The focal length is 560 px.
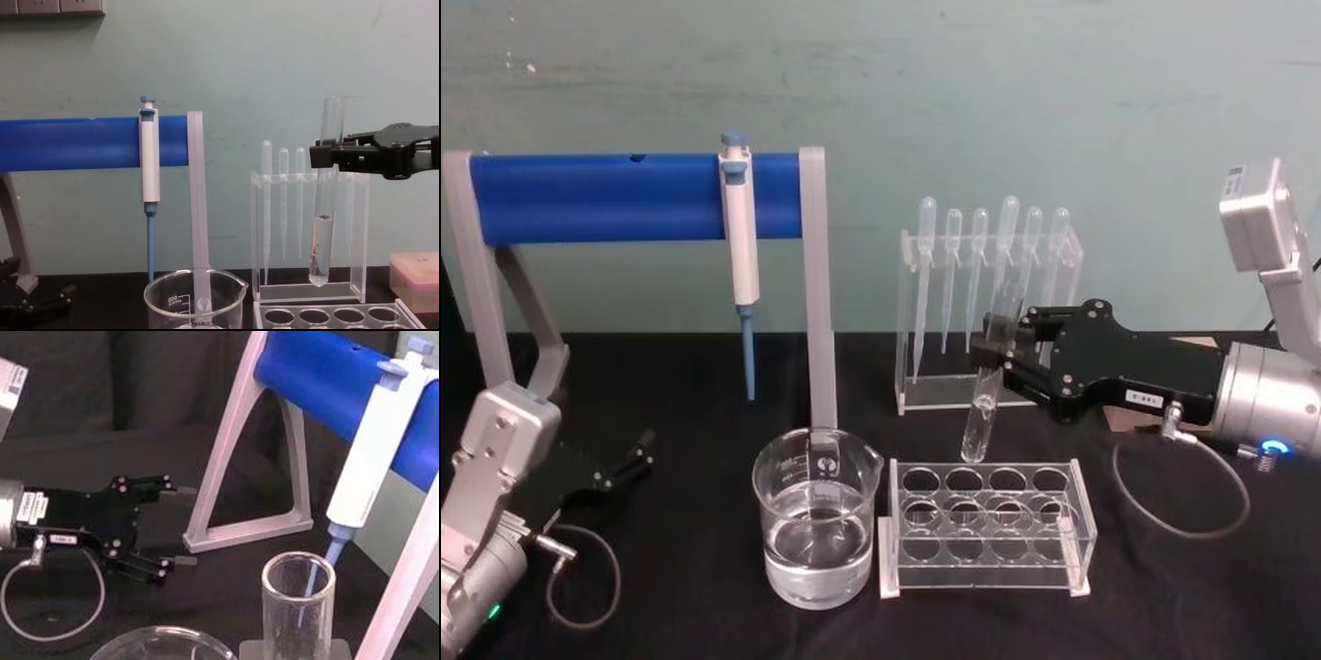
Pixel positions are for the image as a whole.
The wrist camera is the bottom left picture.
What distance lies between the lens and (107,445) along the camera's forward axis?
0.868 meters

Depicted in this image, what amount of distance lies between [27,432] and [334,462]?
54.8cm

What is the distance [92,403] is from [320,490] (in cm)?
45.9

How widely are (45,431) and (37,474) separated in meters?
0.132

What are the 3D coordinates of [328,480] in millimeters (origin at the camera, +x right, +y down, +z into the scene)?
(213, -29, 1071)

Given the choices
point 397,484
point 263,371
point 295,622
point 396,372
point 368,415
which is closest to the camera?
point 295,622

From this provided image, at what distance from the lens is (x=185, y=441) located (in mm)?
896

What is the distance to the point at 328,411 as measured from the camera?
17.91 inches

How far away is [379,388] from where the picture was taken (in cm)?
36.1

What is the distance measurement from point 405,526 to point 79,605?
66.5 cm

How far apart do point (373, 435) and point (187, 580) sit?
296 millimetres

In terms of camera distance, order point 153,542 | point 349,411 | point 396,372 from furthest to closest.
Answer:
point 153,542
point 349,411
point 396,372

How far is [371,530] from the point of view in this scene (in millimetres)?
1106

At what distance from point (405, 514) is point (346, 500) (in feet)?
2.176

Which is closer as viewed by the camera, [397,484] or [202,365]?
[202,365]

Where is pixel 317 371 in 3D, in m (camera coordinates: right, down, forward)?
(0.085, -0.108, 0.473)

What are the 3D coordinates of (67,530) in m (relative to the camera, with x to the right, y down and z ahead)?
(-0.123, 0.028, 0.459)

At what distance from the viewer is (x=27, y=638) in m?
0.507

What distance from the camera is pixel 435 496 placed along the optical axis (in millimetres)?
343

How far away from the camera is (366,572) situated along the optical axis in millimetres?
625

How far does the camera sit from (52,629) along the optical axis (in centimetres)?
51.7

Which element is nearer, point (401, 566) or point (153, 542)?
point (401, 566)

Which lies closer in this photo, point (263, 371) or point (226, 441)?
point (263, 371)
